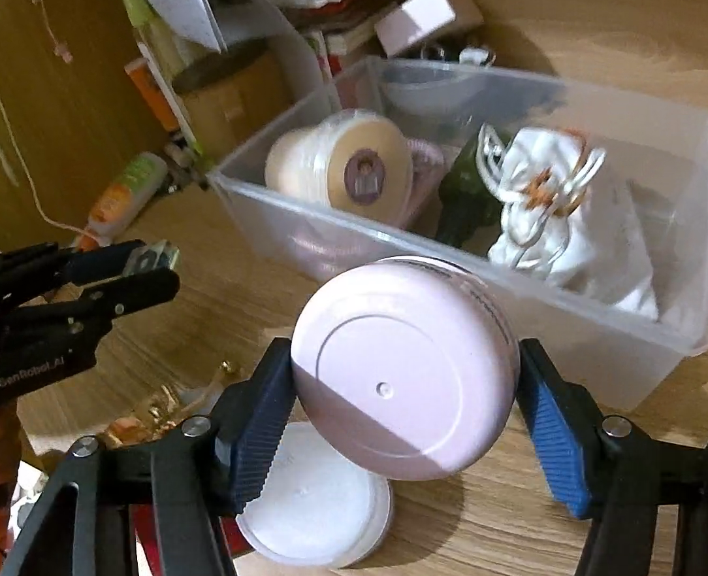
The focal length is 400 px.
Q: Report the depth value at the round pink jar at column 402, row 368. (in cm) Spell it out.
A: nine centimetres
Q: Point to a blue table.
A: blue table not visible
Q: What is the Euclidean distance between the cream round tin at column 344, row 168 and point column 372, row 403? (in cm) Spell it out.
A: thirteen centimetres
